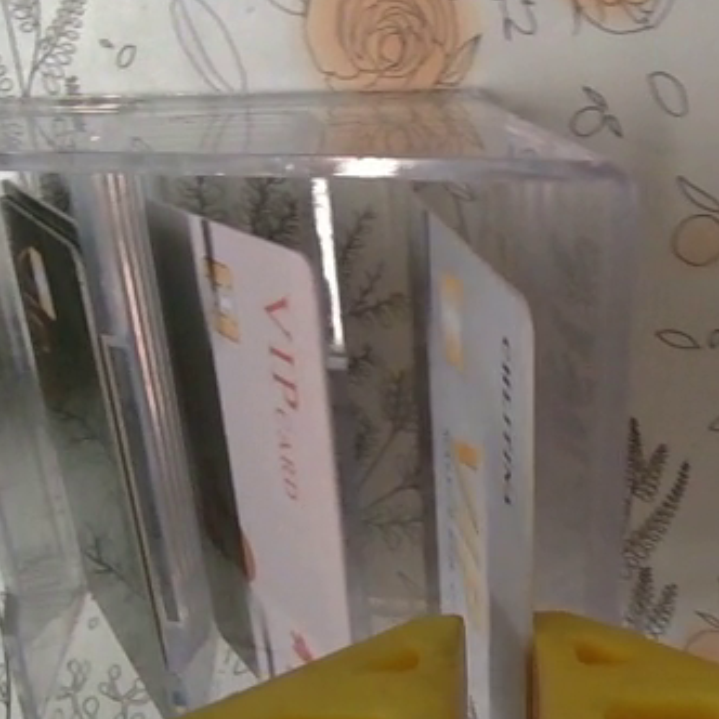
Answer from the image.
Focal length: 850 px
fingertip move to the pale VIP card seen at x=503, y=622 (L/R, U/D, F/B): right 1 mm, then up 6 mm, then back 1 mm
